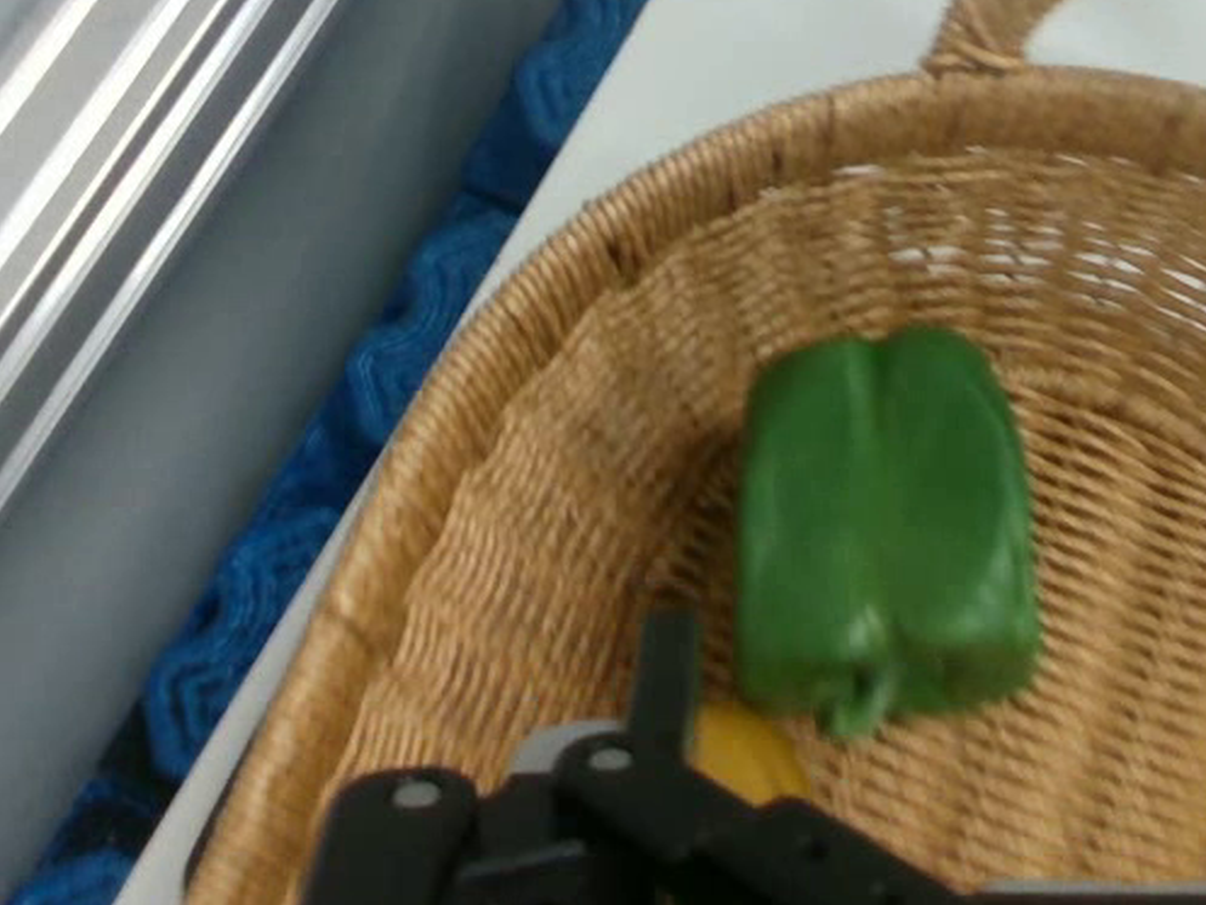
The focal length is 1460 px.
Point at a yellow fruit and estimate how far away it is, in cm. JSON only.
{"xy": [726, 758], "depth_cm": 29.0}
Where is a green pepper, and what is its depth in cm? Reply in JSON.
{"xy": [886, 522], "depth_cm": 29.0}
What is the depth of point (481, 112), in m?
0.80
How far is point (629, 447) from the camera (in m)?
0.35
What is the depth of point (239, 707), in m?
0.35
